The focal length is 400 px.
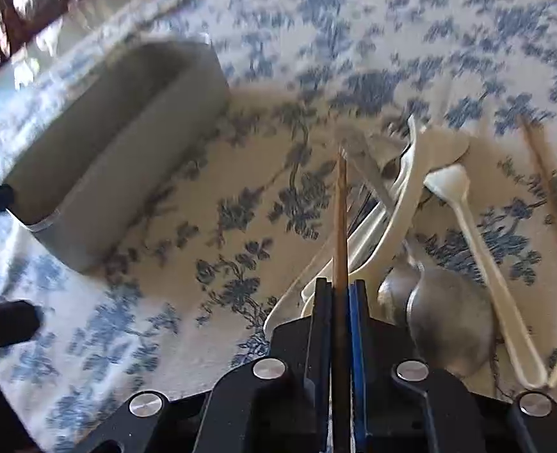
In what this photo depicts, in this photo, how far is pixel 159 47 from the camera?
1.125 ft

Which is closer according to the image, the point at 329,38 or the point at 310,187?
the point at 310,187

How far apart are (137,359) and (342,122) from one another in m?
0.209

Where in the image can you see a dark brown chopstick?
(340,211)

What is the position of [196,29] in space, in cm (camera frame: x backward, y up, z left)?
(-45.8, 25.0, 11.3)

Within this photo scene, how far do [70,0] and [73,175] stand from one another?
1689 millimetres

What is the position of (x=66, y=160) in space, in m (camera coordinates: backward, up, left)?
(-0.326, 0.056, 0.199)

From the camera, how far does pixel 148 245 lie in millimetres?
258

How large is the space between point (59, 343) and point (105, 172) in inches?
4.74

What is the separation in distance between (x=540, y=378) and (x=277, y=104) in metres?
0.267

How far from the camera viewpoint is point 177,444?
73 mm

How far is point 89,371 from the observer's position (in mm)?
213

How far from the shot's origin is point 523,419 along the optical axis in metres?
0.060

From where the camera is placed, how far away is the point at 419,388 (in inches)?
2.92

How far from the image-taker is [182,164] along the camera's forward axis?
0.297 m

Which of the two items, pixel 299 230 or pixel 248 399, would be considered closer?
pixel 248 399

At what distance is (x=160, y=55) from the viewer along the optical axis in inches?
13.74

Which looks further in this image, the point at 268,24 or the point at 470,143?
the point at 268,24
